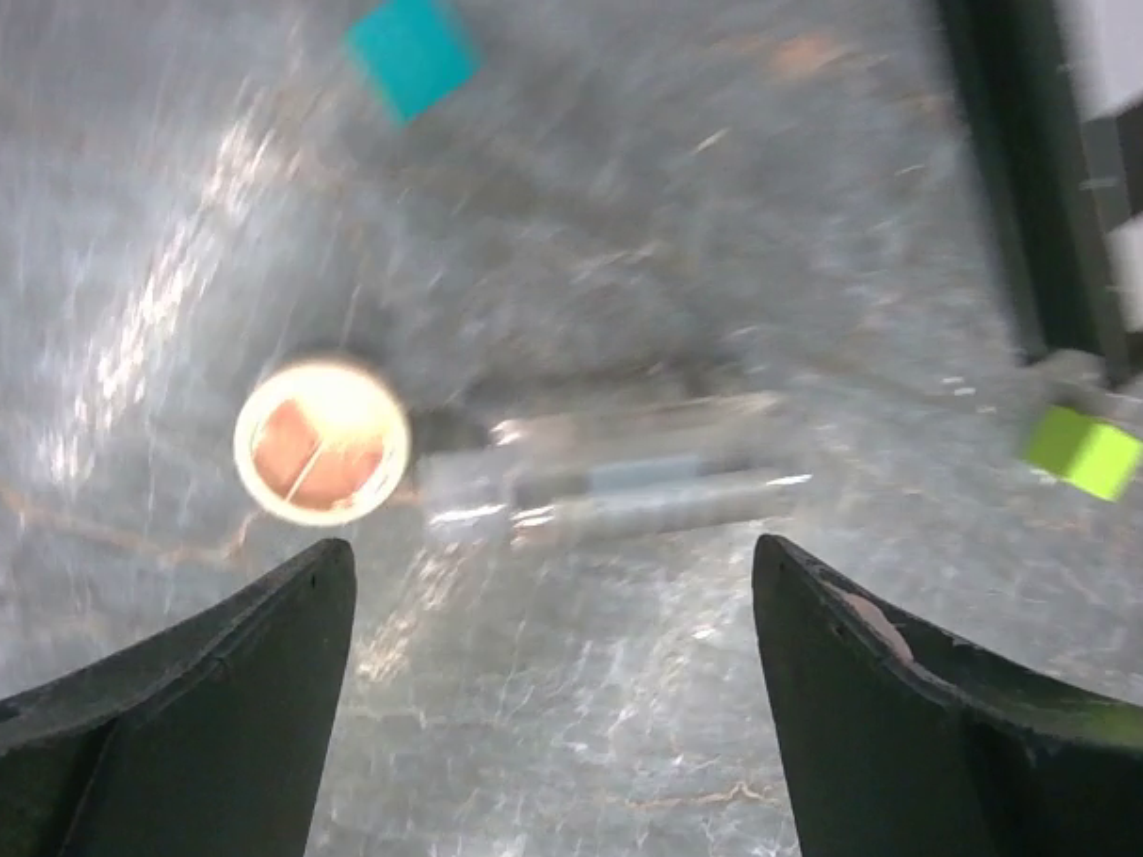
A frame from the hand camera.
Query: how wide would u say the green cube @ (1083,451) is
[1] 1.9 in [2] 0.5 in [3] 0.9 in
Result: [3]
